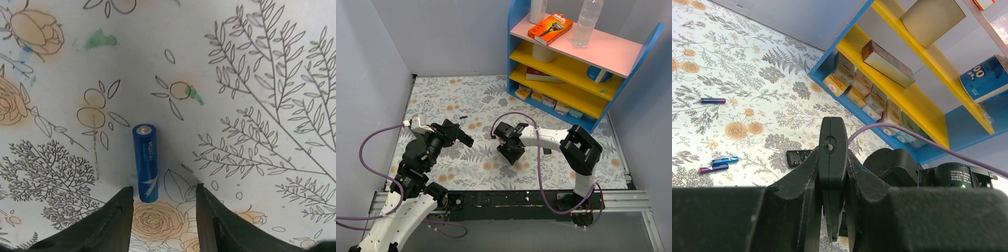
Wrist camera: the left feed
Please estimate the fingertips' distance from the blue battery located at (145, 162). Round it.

3cm.

